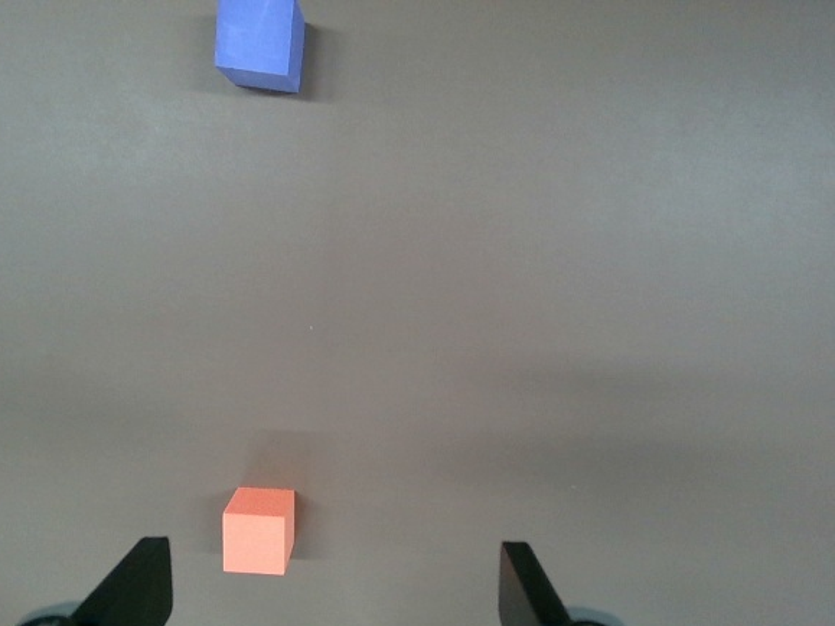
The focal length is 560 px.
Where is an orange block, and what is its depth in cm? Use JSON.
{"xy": [260, 512], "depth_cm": 53.7}
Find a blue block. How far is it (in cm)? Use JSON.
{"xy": [260, 32], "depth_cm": 43.6}
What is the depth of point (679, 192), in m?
0.519
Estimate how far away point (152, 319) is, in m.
0.548
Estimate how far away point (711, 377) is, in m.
0.557
